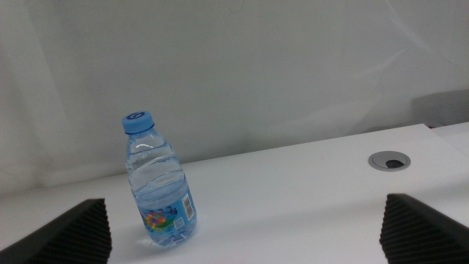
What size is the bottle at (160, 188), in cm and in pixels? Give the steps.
Physical span ≈ 16.7 cm
Edge pixels: (133, 113), (180, 242)
Span in the image = √((180 - 133)² + (242 - 113)²) = 137 px
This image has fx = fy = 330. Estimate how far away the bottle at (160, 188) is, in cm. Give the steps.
Depth = focal length × physical span / span in the image = 330 × 16.7 / 137 = 40.2 cm
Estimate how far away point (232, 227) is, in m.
0.419
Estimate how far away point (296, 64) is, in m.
0.558
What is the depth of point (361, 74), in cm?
58.3
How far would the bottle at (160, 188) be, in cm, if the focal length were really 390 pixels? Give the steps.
Depth = focal length × physical span / span in the image = 390 × 16.7 / 137 = 47.5 cm
